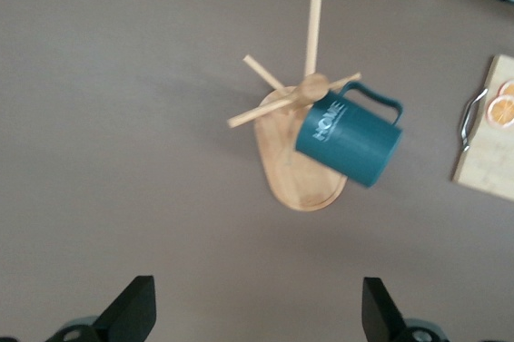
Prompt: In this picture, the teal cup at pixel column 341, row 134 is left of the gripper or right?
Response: right

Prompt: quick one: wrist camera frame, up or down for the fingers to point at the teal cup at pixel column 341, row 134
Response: up

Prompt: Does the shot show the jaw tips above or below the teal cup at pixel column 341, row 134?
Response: below

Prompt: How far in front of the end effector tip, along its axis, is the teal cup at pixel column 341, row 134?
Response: 0.210 meters

